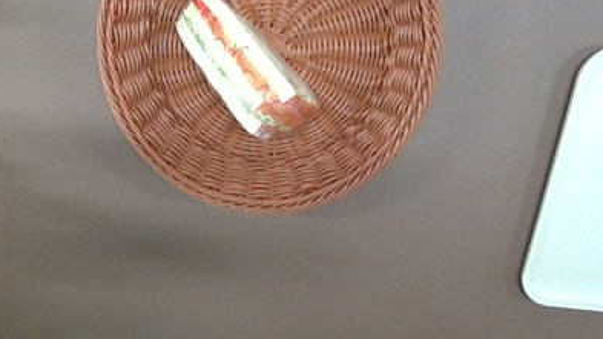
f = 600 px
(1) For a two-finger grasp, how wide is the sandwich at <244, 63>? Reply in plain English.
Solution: 56 millimetres, roughly.
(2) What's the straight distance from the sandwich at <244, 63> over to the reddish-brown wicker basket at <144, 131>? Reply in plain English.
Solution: Around 126 millimetres.
